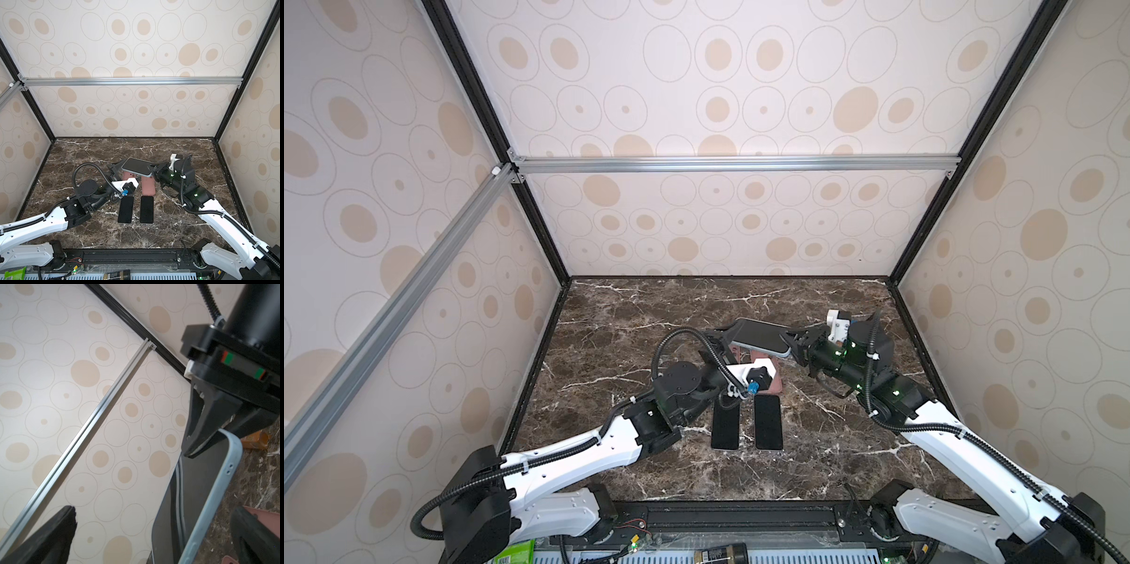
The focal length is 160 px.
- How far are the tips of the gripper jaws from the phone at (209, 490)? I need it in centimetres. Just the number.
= 4.9
